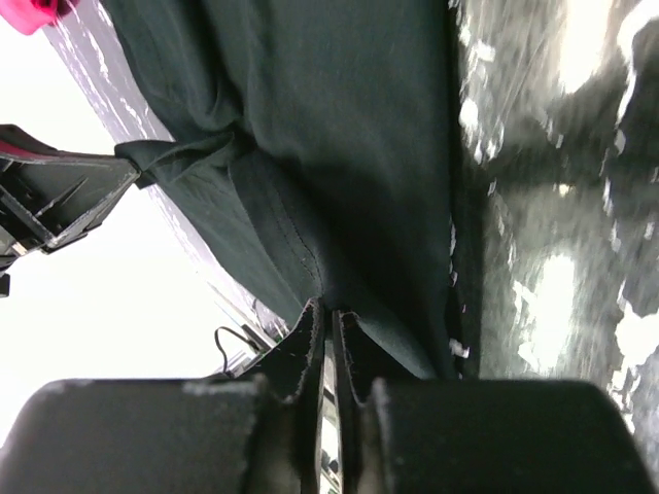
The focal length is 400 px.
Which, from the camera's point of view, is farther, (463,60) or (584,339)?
(584,339)

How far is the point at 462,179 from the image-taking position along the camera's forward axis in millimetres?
138

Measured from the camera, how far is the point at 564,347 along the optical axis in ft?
0.489

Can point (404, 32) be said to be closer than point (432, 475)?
No

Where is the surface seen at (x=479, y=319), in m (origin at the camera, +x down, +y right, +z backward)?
(0.030, 0.065, -0.180)

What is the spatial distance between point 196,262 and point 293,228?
648 mm

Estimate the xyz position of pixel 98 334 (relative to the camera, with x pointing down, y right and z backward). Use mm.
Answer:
(165, -464, -788)

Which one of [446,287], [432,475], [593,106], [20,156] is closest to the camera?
[432,475]

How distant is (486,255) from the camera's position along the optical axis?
0.151 m

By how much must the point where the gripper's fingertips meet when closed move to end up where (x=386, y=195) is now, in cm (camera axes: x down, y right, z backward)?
(-4.2, 2.3, -1.2)

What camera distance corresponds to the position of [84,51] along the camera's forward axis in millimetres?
442

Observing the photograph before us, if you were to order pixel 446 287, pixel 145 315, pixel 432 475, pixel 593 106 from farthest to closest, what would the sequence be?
pixel 145 315 > pixel 446 287 > pixel 593 106 > pixel 432 475

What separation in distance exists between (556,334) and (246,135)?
0.181 metres

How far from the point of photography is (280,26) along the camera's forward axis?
152 millimetres

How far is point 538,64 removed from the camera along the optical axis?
0.317ft

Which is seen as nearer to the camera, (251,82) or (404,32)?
(404,32)

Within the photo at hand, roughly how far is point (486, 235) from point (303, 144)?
90mm

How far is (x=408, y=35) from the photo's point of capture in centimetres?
11.4

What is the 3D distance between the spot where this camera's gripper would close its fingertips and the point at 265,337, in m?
0.590

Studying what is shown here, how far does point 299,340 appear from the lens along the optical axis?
3.91 inches

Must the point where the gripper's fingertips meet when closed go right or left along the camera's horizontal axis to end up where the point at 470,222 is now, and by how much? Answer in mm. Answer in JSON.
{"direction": "right", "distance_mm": 52}

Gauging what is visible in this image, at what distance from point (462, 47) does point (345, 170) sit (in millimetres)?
73

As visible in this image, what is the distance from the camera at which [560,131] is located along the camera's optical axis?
0.336 feet

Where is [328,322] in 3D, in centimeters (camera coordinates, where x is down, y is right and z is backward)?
(2.2, -0.1, -12.2)

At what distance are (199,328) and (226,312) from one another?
4.79 inches

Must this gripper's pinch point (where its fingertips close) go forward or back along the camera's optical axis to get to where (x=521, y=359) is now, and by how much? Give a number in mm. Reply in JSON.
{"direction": "forward", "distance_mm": 25}

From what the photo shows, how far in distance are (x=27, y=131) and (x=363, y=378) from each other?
732 mm
